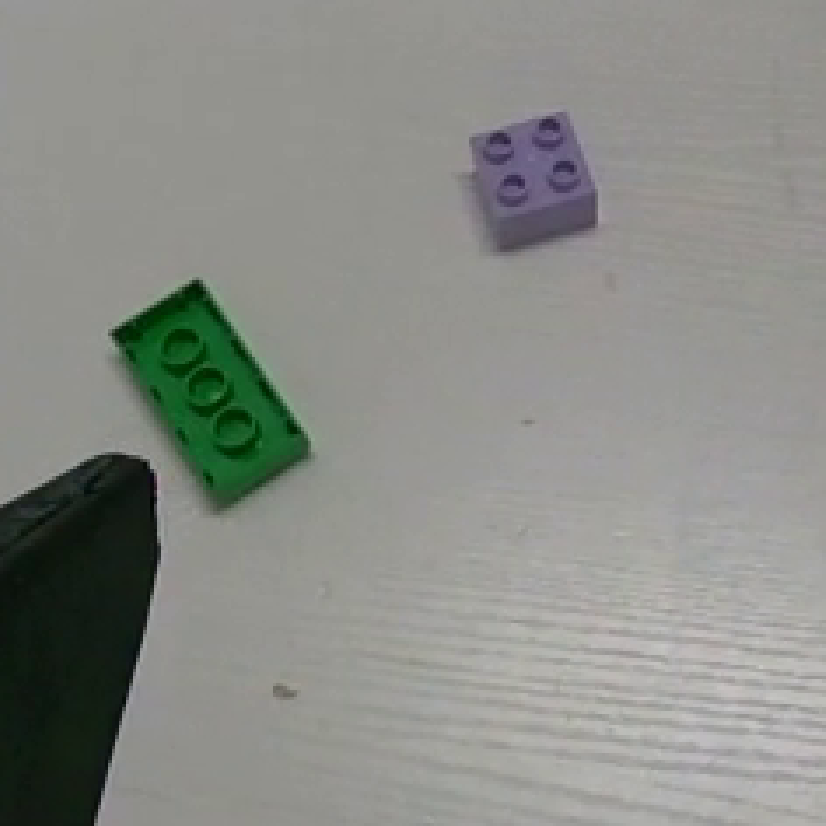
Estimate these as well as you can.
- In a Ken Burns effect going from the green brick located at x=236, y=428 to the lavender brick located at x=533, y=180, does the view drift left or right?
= right
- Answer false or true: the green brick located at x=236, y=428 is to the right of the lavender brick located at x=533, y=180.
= false
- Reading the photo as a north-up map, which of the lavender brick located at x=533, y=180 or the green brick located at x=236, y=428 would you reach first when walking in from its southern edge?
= the green brick
